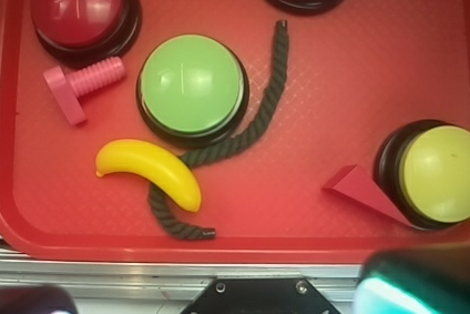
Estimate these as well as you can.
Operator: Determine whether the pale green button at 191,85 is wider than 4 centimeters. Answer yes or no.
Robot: Yes.
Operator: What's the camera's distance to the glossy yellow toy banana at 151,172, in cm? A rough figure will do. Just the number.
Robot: 26
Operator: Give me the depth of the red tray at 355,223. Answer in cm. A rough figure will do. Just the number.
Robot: 28
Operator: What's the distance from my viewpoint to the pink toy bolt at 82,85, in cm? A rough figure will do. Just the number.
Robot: 27
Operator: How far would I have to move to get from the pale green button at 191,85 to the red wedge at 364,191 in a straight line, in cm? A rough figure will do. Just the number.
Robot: 15
